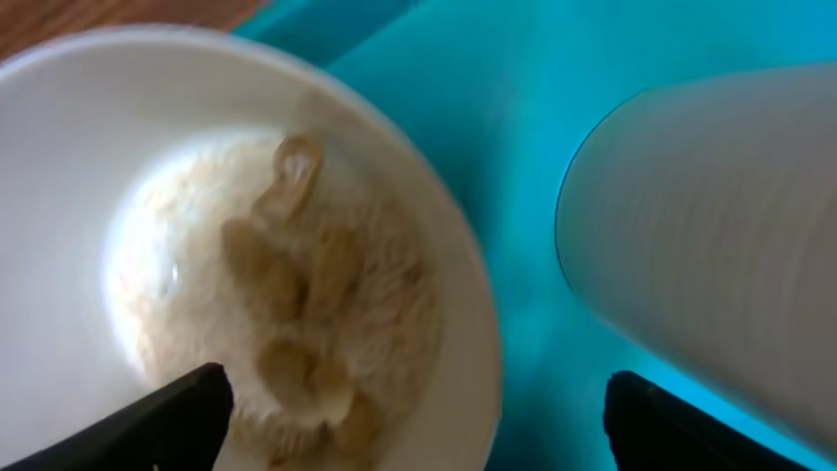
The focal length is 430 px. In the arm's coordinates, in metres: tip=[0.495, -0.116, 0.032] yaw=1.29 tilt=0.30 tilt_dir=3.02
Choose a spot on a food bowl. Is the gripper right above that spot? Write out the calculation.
Food bowl: at (158, 196)
Spot straight below the gripper: (419, 355)
Error right in the image ≈ -0.074 m
Error up in the image ≈ 0.040 m
Image right, in the arm's axes = (cos(yaw), sin(yaw)) = (cos(1.29), sin(1.29)) = (0.277, 0.961)
Image up, in the arm's axes = (-sin(yaw), cos(yaw)) = (-0.961, 0.277)
Move = error right * image right + error up * image up = -0.074 * (0.277, 0.961) + 0.040 * (-0.961, 0.277) = (-0.059, -0.060) m
Target = tip + move = (0.495, -0.116) + (-0.059, -0.060) = (0.436, -0.176) m
Length of the move = sqrt((-0.059)^2 + (-0.060)^2) = 0.084 m
Lined up (within 0.02 m)? 0.084 >= 0.02, so no
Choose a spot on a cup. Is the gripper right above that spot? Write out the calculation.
Cup: at (706, 211)
Spot straight below the gripper: (419, 355)
Error right in the image ≈ 0.049 m
Error up in the image ≈ 0.041 m
Image right, in the arm's axes = (cos(yaw), sin(yaw)) = (cos(1.29), sin(1.29)) = (0.277, 0.961)
Image up, in the arm's axes = (-sin(yaw), cos(yaw)) = (-0.961, 0.277)
Move = error right * image right + error up * image up = 0.049 * (0.277, 0.961) + 0.041 * (-0.961, 0.277) = (-0.026, 0.058) m
Target = tip + move = (0.495, -0.116) + (-0.026, 0.058) = (0.469, -0.058) m
Length of the move = sqrt((-0.026)^2 + 0.058^2) = 0.064 m
Lined up (within 0.02 m)? 0.064 >= 0.02, so no
